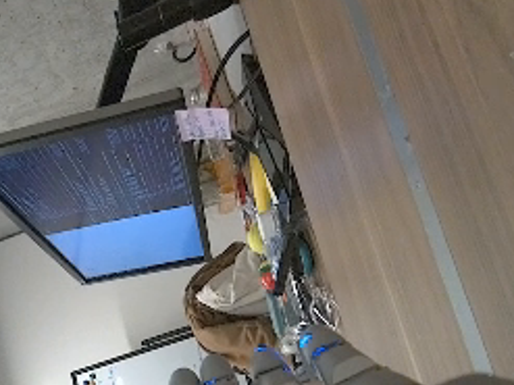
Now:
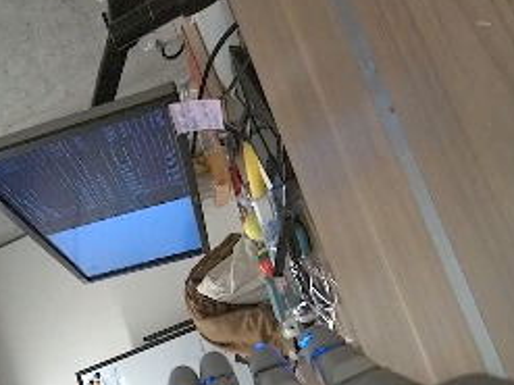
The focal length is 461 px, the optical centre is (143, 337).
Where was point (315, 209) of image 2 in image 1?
[319, 228]
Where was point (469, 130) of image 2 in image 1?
[493, 171]
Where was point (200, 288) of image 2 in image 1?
[200, 296]
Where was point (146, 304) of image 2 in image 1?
[145, 309]
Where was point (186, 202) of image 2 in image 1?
[188, 210]
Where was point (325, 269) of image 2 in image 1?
[327, 289]
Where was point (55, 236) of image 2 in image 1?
[54, 236]
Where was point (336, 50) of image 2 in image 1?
[350, 70]
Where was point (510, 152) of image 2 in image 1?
out of view
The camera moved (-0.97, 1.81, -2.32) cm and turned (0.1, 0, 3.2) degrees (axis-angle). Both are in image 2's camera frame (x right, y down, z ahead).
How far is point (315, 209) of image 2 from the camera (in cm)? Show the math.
Same point in image 1: (319, 228)
Lens distortion: small, but non-square pixels can throw off triangulation
Depth ~ 52.8 cm
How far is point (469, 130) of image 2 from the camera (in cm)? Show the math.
Same point in image 1: (493, 171)
Lens distortion: small, but non-square pixels can throw off triangulation
Depth ~ 22.6 cm
